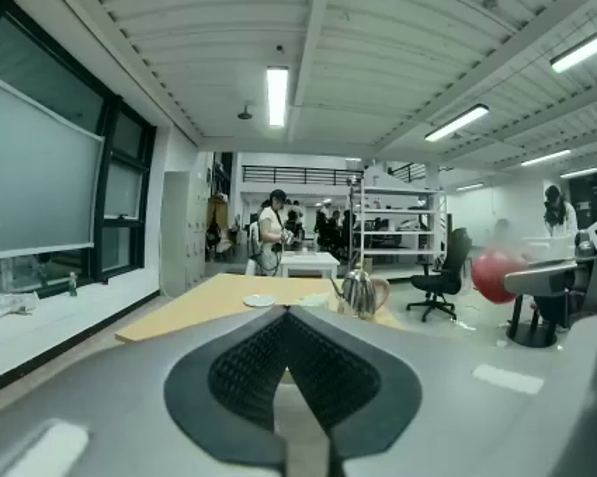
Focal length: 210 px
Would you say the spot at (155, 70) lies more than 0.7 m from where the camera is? yes
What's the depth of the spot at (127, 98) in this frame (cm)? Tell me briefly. The spot at (127, 98) sits 170.6 cm from the camera.
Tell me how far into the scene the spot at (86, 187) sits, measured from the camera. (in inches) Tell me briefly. The spot at (86, 187) appears at a camera distance of 60.2 in.
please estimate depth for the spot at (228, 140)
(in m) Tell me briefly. The spot at (228, 140) lies at roughly 3.700 m from the camera.
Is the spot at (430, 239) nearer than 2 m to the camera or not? no
